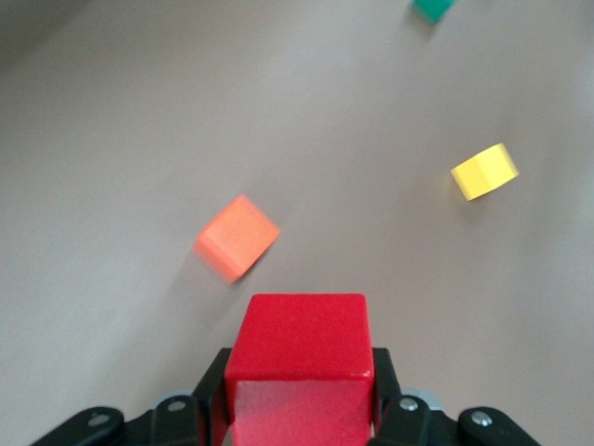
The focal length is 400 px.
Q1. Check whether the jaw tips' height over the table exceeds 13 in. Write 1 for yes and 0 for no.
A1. 0

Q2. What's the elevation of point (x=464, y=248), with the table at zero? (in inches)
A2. 0 in

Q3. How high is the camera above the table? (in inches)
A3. 15 in

